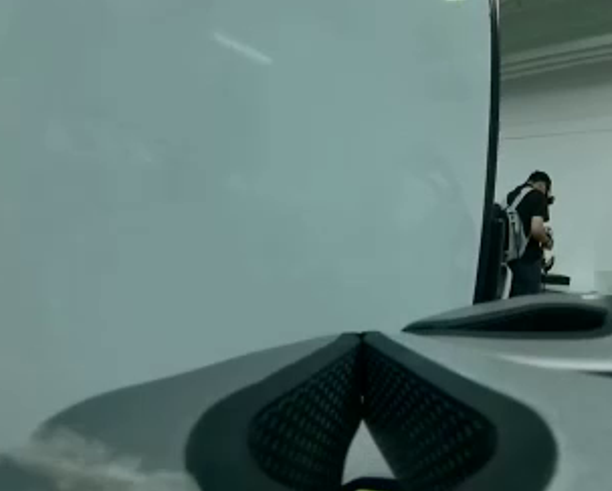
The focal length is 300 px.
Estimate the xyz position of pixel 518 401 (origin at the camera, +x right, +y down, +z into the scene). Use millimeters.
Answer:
(46, 38, 59)

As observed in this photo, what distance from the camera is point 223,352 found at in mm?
151

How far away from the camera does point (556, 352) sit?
0.075 m

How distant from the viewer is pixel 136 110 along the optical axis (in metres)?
0.104

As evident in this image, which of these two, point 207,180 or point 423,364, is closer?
point 423,364

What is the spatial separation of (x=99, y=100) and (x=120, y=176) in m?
0.030

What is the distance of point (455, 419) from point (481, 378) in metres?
0.013

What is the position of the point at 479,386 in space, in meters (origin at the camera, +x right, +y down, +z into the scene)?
(0.041, 0.037, 0.068)

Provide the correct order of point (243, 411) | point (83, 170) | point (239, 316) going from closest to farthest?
point (243, 411) < point (83, 170) < point (239, 316)

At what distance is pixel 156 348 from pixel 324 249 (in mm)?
97

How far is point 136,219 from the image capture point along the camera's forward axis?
116 mm

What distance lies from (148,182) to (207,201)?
1.01 inches

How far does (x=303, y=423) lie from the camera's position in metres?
0.085

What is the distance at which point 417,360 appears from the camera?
0.086m

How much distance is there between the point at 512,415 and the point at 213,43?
160 millimetres

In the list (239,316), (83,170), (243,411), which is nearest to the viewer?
(243,411)

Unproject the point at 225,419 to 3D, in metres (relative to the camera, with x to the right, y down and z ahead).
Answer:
(-0.019, 0.040, 0.068)

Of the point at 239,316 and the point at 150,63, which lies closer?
the point at 150,63

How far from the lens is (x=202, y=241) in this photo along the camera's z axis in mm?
134

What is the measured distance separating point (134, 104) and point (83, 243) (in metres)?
0.056

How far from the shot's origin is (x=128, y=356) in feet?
0.409

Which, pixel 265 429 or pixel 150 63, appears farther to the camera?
pixel 150 63

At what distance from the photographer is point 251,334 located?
0.519 feet
